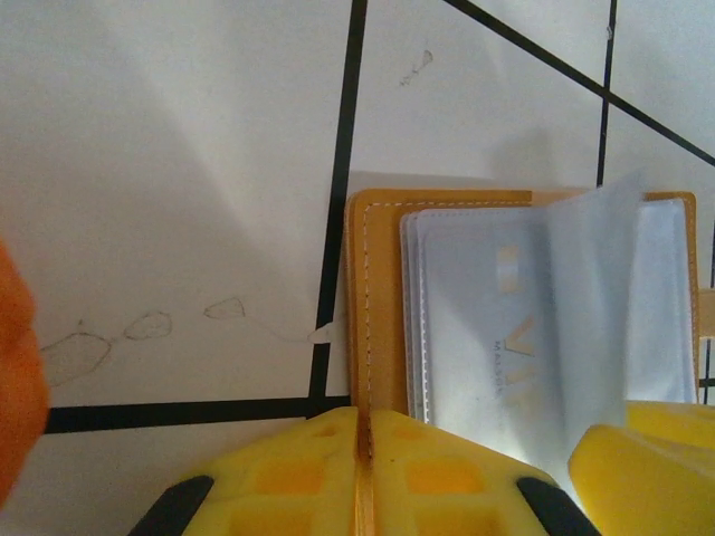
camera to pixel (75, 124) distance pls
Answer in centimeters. Approximately 6.8 cm.
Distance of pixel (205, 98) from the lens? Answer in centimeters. Approximately 7.8 cm.
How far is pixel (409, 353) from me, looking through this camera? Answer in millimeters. Approximately 100 mm.
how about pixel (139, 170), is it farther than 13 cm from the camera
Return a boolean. False
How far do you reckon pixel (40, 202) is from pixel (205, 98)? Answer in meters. Approximately 0.031 m.
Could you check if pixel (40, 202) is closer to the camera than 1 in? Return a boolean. False
